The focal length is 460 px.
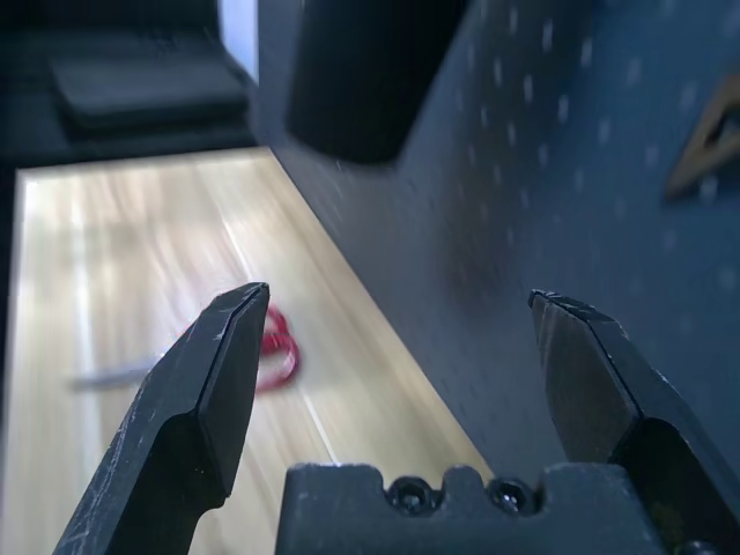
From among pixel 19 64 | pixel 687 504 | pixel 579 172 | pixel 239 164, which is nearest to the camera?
pixel 687 504

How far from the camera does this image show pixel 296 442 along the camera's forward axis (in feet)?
1.051

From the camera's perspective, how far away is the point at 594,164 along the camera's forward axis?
20.7cm

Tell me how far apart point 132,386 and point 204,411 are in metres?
0.294

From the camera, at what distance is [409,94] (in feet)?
0.656

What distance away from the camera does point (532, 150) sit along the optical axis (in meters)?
0.238

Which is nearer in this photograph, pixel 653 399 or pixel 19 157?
pixel 653 399

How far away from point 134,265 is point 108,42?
114.8 centimetres

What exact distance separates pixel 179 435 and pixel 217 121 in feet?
3.040

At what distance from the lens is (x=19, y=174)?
719 mm

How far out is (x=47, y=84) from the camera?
3.169ft

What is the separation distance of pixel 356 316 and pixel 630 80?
289 millimetres

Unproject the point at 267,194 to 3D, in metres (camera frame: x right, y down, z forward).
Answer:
(-0.117, -0.097, 0.557)

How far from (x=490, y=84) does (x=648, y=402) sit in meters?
0.216

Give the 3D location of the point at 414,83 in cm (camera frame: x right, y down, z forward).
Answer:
(2.1, -8.2, 19.7)

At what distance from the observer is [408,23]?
17.7 centimetres

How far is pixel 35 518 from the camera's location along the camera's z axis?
26.0 centimetres

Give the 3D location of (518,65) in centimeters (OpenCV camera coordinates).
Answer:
(7.9, -10.7, 23.4)

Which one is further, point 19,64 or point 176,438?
point 19,64

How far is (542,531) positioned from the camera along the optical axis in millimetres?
55

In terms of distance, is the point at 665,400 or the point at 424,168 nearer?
the point at 665,400

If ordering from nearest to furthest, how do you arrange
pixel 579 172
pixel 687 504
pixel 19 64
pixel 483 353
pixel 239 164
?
pixel 687 504, pixel 579 172, pixel 483 353, pixel 239 164, pixel 19 64

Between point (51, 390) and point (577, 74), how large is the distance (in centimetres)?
37.8
